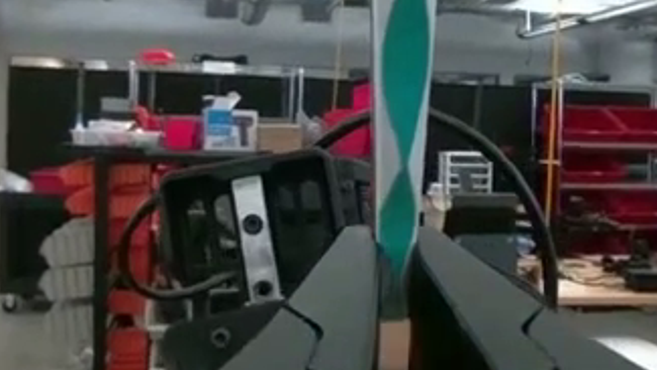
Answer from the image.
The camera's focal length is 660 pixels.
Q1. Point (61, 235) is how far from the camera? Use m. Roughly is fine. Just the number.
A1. 2.55

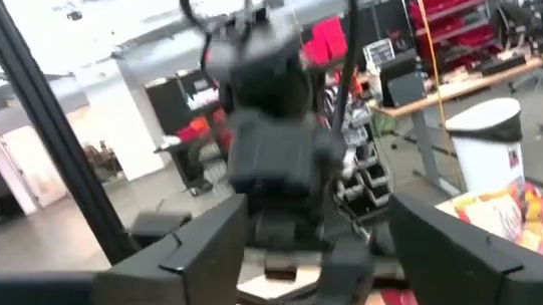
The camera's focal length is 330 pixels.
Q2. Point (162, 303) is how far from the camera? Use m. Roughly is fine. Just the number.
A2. 0.05

